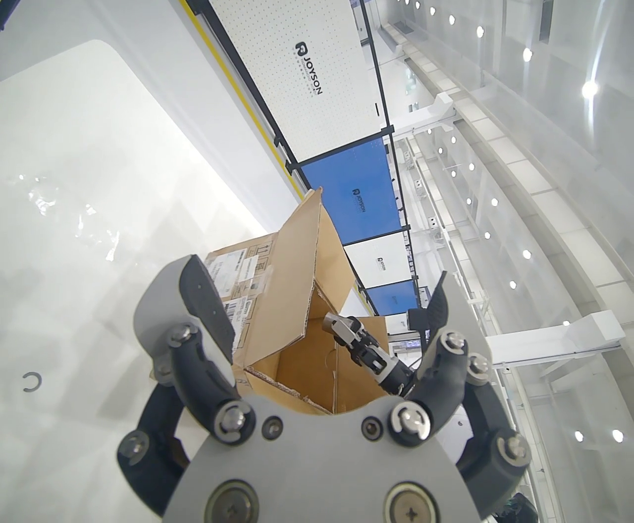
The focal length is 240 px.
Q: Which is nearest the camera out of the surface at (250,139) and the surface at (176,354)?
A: surface at (176,354)
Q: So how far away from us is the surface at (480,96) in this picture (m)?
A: 5.49
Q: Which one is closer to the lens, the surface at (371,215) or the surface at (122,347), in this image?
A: surface at (122,347)
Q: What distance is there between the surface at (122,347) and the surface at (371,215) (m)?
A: 3.07
